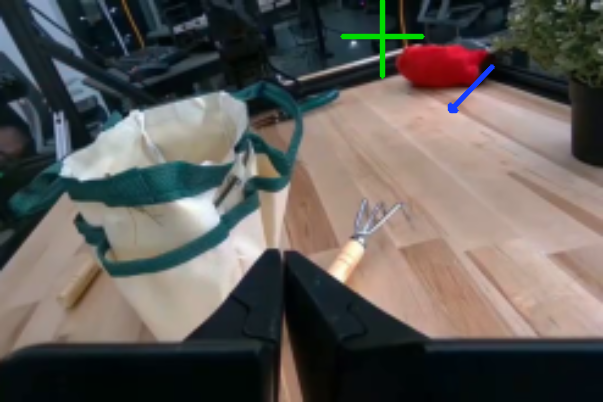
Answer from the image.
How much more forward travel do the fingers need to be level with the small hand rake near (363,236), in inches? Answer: 7.2 in
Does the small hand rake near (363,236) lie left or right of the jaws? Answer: right
